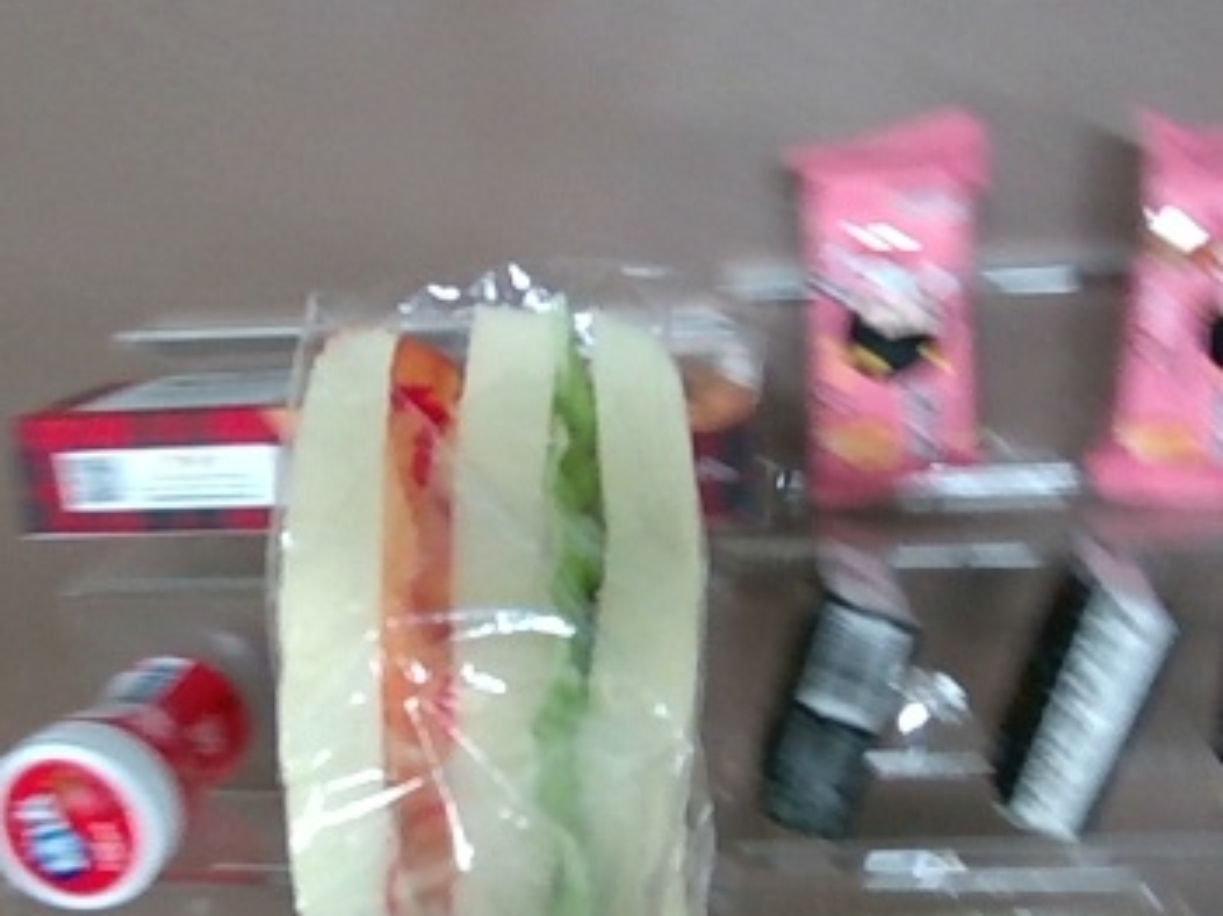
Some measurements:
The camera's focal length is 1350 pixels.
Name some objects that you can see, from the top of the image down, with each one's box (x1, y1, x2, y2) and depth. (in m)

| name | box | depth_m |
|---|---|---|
| pink snack package | [787, 111, 990, 509] | 0.426 |
| red box | [14, 373, 289, 536] | 0.427 |

